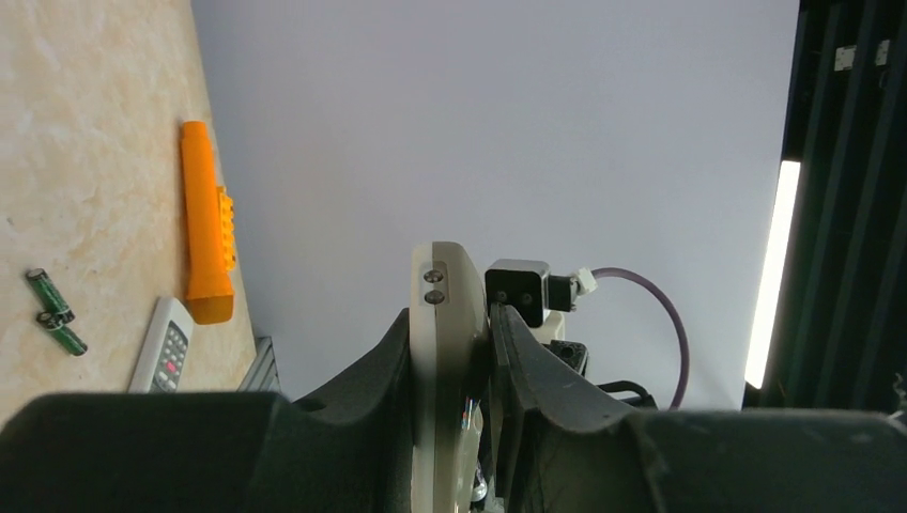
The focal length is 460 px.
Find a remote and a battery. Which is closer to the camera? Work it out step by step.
Remote: at (162, 358), depth ≈ 42.6 cm
Battery: at (55, 304), depth ≈ 31.3 cm
Depths: 31.3 < 42.6
Answer: battery
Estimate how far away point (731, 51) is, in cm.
75.2
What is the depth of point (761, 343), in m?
2.436
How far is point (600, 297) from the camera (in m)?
0.859
